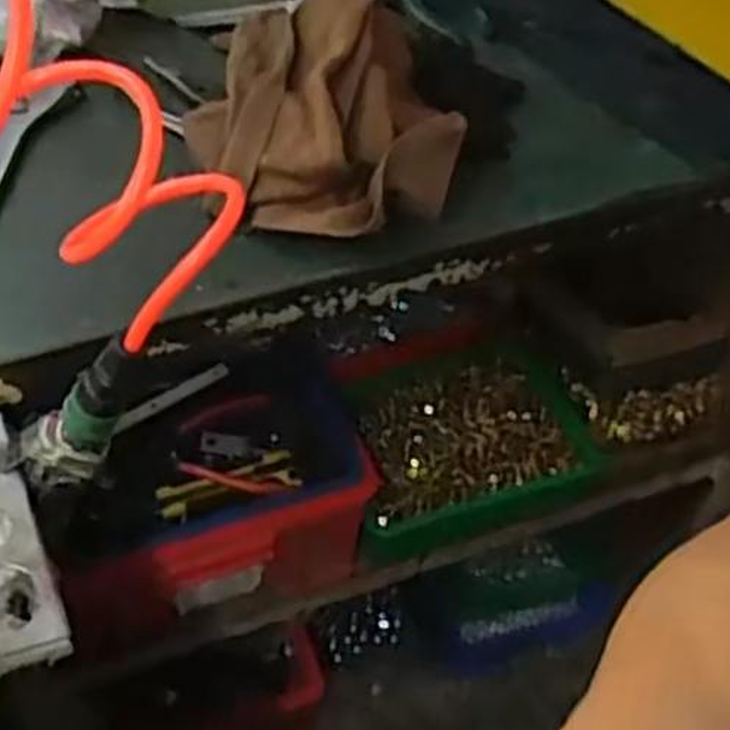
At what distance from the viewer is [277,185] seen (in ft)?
2.283

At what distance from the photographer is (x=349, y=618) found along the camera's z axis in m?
1.312

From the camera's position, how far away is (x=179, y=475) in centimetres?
91.2

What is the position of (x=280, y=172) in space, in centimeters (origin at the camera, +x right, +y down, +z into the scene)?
(-5.6, -12.5, 69.6)

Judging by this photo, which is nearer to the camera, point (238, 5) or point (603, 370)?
point (238, 5)

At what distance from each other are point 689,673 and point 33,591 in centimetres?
33.6

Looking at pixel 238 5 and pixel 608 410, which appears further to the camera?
pixel 608 410

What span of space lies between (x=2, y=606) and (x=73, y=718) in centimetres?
49.9

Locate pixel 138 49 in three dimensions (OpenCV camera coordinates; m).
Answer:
(-0.176, -0.243, 0.820)

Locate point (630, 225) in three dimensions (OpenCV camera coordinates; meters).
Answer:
(0.182, -0.096, 0.766)

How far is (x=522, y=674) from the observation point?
1.296 meters

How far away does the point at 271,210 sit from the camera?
694 millimetres

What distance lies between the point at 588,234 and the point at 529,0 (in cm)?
26.7

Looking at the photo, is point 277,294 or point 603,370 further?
point 603,370

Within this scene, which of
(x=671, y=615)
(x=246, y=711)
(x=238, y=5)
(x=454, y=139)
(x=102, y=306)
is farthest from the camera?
(x=246, y=711)

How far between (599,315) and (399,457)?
0.237 m

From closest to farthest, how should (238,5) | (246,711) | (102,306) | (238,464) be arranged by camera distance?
1. (102,306)
2. (238,5)
3. (238,464)
4. (246,711)

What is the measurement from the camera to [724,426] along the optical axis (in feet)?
3.578

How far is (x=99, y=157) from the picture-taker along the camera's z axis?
0.738 meters

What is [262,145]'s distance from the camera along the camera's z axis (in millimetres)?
699

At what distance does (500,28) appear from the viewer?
897mm

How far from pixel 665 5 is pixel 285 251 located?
1.791 feet

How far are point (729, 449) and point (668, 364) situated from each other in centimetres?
10.7
